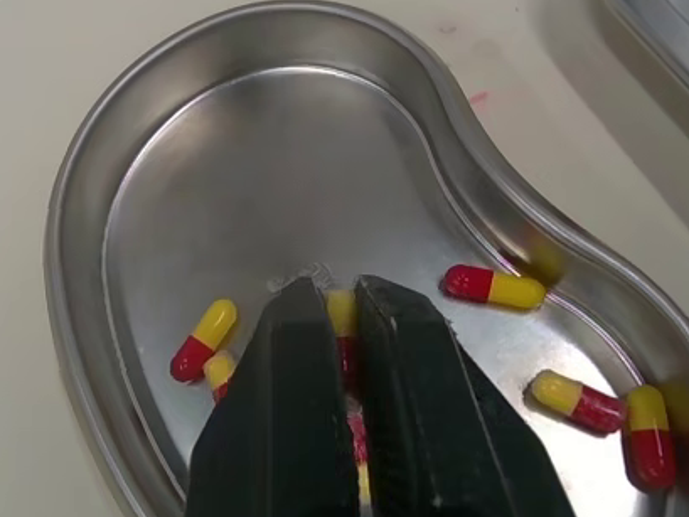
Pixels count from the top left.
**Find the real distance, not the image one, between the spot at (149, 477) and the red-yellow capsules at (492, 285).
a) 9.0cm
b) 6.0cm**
a

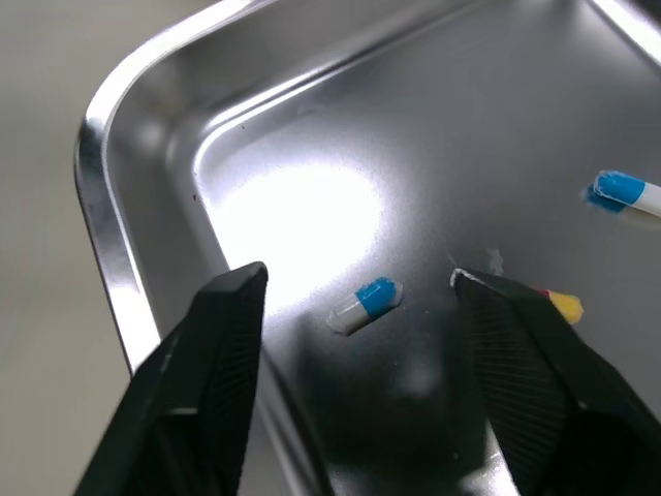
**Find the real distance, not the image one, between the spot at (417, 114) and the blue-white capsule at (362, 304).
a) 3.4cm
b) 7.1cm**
b

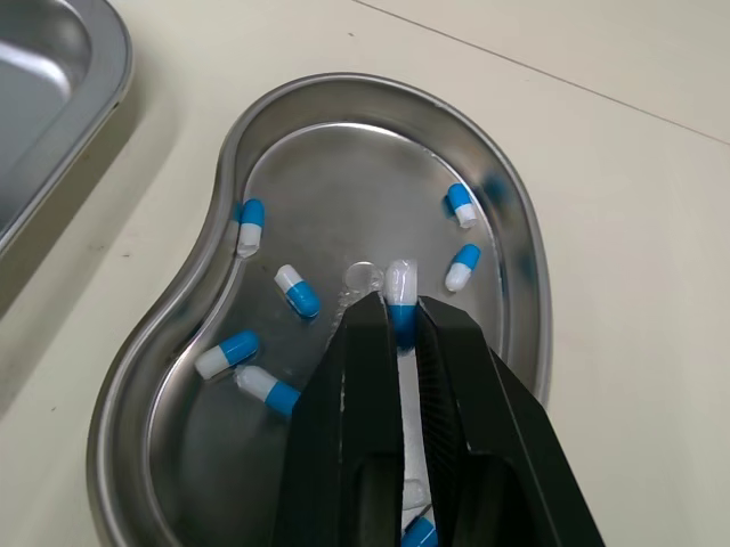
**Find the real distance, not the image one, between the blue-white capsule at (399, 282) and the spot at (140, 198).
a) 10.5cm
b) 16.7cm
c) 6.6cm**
a

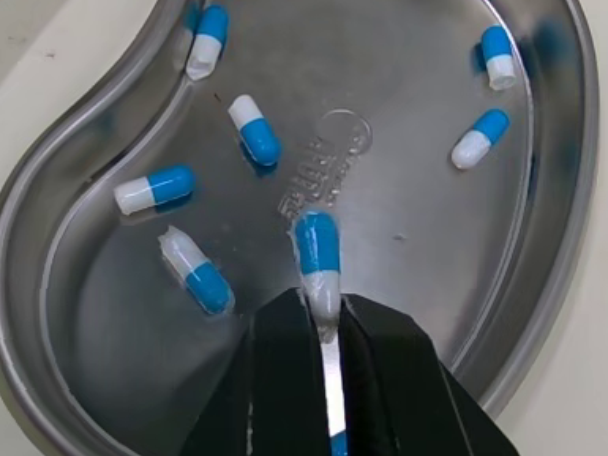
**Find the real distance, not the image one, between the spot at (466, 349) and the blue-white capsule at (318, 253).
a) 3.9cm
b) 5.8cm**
b

